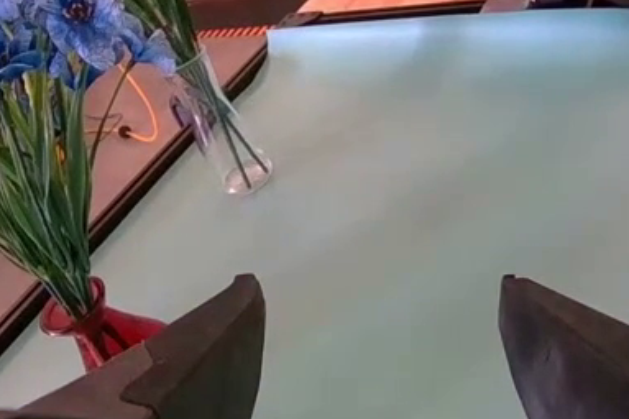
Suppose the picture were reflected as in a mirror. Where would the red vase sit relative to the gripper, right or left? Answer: right
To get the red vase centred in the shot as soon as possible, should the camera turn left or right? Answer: left
